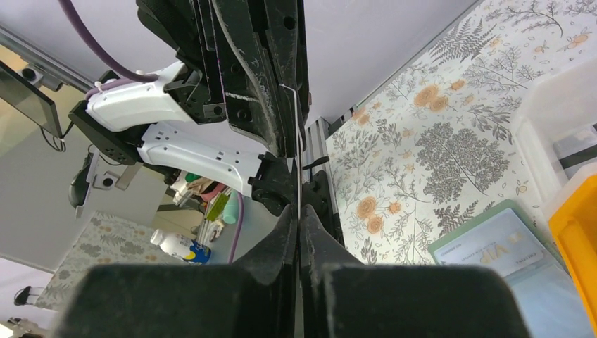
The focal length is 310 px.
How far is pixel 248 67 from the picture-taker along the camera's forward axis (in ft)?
0.538

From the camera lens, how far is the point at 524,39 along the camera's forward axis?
1.393 ft

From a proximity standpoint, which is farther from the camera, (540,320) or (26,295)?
(26,295)

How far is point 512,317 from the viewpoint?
31 millimetres

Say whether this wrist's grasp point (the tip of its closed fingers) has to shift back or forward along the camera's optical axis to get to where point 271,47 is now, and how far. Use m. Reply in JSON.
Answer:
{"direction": "forward", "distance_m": 0.023}

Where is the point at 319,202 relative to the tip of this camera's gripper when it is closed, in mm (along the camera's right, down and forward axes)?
(35, 36, 407)

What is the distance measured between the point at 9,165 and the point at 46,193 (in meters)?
0.274

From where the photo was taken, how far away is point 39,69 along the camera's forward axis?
2.194 ft

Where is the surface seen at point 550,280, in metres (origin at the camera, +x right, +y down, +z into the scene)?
(0.212, 0.092, 0.256)

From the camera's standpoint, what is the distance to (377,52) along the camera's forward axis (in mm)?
698

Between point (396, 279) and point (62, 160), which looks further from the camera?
point (62, 160)

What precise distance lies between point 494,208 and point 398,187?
14.6cm

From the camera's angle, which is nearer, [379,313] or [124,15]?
[379,313]

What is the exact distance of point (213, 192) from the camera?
1.095 m

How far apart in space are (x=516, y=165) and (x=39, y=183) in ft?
8.191

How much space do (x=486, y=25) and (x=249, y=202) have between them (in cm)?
66.0

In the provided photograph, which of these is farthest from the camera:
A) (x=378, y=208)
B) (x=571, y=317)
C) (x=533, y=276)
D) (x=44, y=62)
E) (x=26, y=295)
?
(x=26, y=295)

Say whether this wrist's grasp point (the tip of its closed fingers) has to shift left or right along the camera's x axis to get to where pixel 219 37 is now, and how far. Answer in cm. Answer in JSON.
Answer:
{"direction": "left", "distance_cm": 4.9}

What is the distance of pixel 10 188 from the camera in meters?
1.825

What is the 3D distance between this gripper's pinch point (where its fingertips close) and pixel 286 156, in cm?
2.7

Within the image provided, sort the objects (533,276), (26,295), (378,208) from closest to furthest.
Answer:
1. (533,276)
2. (378,208)
3. (26,295)

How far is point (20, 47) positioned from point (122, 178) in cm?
36.0

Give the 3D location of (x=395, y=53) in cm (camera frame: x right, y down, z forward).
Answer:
(21.6, -27.5, 69.9)

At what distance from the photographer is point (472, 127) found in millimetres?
412

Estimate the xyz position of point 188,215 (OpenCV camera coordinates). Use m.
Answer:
(-1.057, 0.399, 2.840)

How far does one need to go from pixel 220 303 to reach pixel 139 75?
39.1 centimetres

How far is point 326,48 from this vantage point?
2.264 feet
